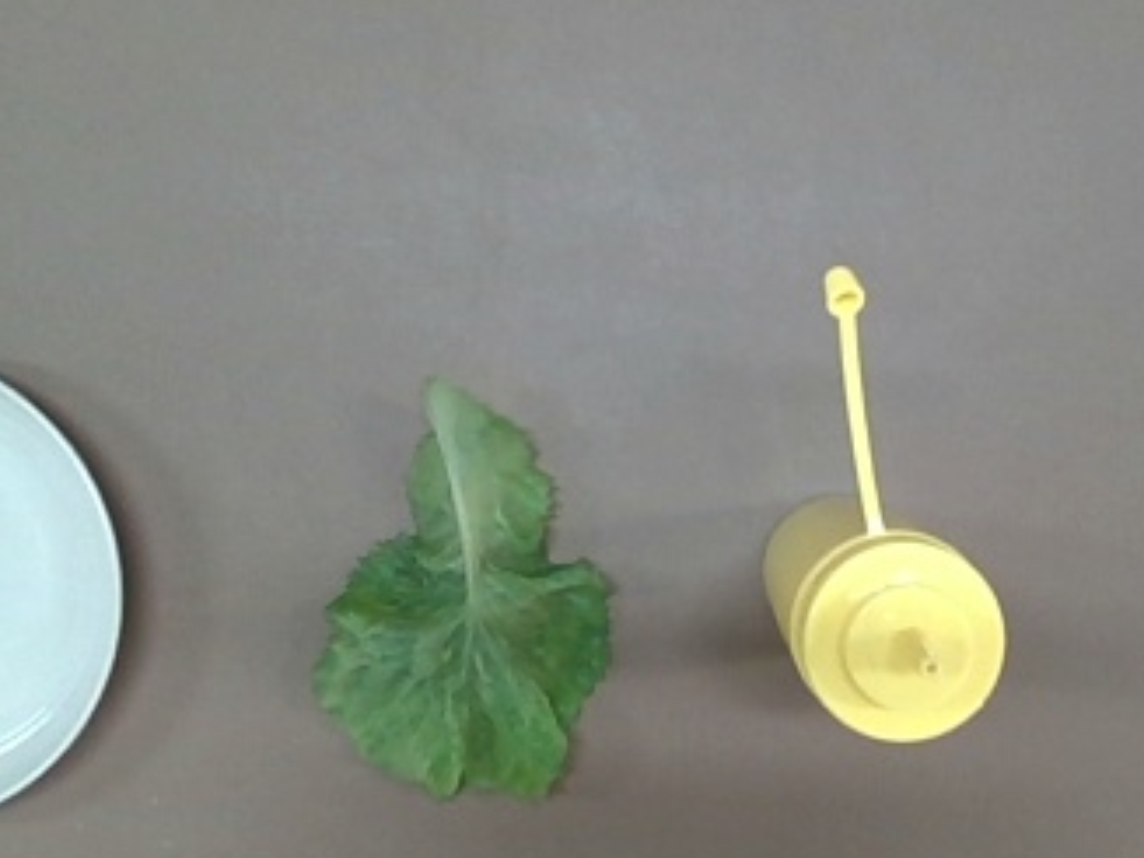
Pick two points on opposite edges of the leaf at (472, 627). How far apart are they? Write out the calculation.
Actual size ≈ 13.9 cm
Edge pixels: (406, 778), (541, 474)
Apparent size = sqrt((541 - 406)^2 + (778 - 474)^2) = 333 px
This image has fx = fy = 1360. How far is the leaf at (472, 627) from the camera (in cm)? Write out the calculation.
Distance = focal length * actual size / apparent size = 1360 * 13.9 / 333 = 56.8 cm
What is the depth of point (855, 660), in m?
0.404
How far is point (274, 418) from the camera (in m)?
0.564
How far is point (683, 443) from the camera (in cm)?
56.6
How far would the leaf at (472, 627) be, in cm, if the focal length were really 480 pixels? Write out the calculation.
Distance = focal length * actual size / apparent size = 480 * 13.9 / 333 = 20.0 cm
